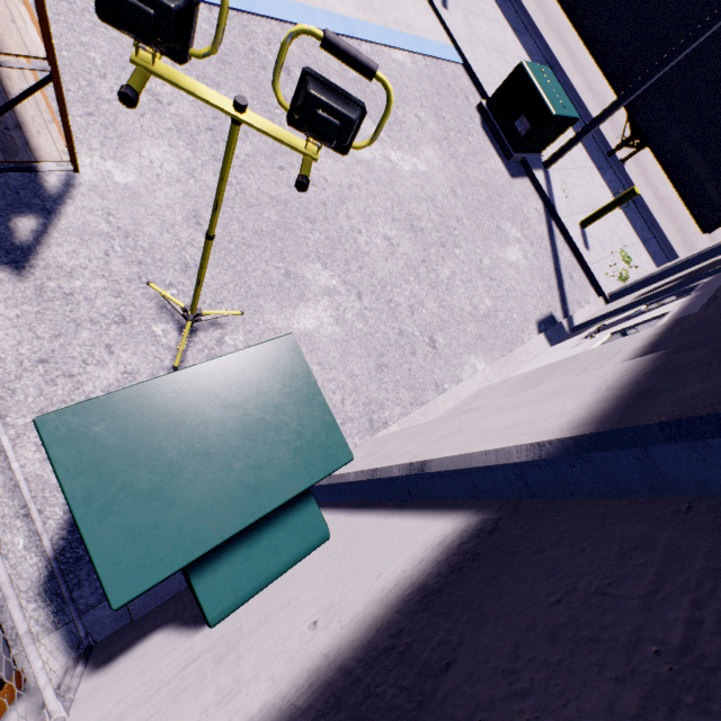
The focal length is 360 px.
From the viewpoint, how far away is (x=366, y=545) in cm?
181

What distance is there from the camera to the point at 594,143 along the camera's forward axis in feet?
36.4

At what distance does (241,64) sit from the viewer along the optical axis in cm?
507

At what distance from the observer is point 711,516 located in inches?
36.4

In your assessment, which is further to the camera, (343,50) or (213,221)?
(213,221)

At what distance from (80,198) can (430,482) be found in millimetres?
4049

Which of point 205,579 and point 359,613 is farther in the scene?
point 205,579

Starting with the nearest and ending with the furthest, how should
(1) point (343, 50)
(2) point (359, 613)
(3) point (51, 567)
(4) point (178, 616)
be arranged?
1. (2) point (359, 613)
2. (1) point (343, 50)
3. (4) point (178, 616)
4. (3) point (51, 567)

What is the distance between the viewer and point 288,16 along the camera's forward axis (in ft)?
19.3

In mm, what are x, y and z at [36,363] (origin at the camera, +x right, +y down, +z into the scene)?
(-2578, 22, 2869)

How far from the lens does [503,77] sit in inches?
364

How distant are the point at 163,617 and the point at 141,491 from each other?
1242 millimetres

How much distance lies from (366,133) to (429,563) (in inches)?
253

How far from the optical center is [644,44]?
973cm

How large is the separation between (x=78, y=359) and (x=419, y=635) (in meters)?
3.31

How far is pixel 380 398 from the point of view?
14.3 ft

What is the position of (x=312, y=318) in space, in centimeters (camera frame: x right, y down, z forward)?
(-57, -50, 426)

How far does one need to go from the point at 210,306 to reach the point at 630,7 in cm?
1392

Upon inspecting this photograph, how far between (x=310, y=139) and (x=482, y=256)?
17.1 feet

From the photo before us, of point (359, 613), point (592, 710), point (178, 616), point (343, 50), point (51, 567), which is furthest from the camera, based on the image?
point (51, 567)

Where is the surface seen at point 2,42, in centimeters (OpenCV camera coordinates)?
(-250, -222, 252)

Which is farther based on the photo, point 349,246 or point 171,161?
point 349,246

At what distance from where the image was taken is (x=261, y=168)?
4633mm
